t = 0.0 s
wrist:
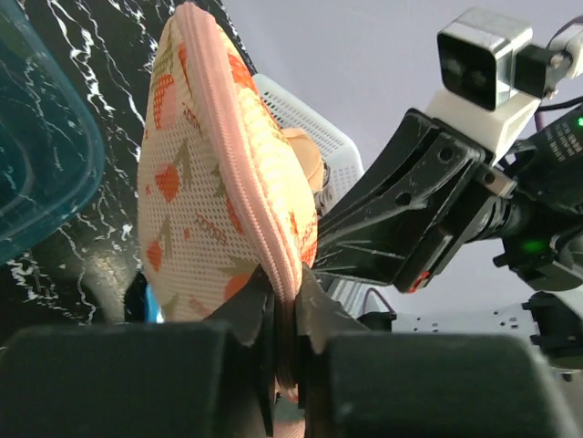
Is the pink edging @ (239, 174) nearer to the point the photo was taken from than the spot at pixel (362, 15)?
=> Yes.
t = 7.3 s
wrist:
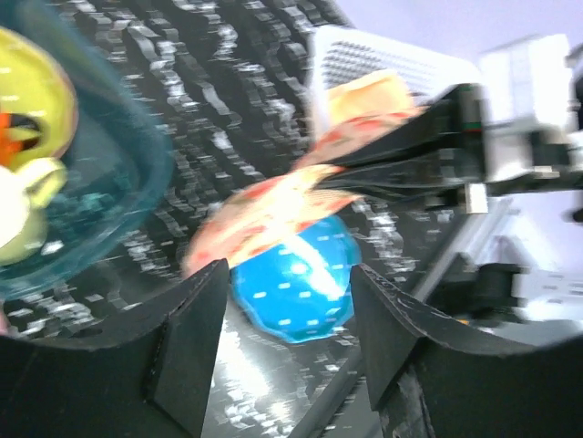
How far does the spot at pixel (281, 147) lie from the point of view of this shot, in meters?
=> 0.557 metres.
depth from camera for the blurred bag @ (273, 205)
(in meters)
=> 0.249 metres.
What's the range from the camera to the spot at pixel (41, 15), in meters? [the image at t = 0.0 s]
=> 0.403 metres.
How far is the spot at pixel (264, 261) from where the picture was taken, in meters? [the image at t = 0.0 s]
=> 0.103 metres.
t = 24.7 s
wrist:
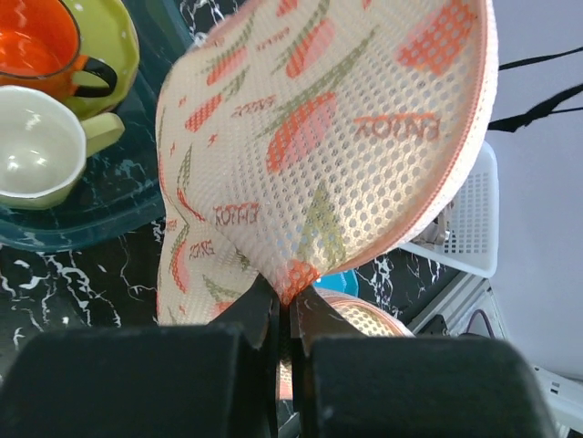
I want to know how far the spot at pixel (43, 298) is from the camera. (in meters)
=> 0.344 metres.
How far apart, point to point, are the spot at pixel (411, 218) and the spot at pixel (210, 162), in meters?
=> 0.073 metres.
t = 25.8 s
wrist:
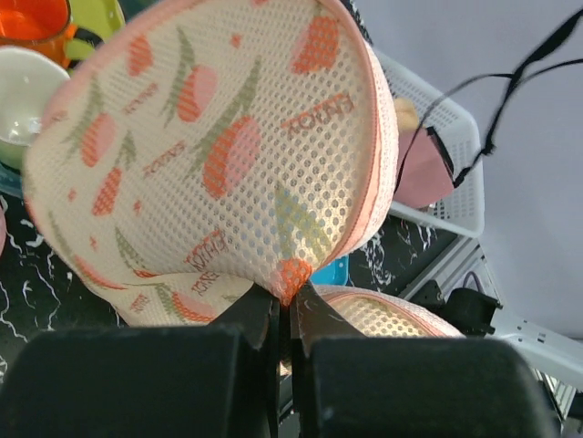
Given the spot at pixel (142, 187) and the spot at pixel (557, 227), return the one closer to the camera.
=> The spot at pixel (142, 187).
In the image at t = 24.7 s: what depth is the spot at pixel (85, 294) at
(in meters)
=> 0.364 metres.
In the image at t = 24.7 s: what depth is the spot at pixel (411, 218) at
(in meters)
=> 0.091 metres.
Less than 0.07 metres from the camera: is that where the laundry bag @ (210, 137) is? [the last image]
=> No.
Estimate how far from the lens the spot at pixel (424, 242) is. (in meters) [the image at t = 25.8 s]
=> 0.736 metres.
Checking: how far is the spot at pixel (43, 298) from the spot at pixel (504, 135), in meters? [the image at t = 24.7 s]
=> 0.785 metres.
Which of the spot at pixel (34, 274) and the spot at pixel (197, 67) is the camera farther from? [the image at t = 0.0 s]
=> The spot at pixel (34, 274).
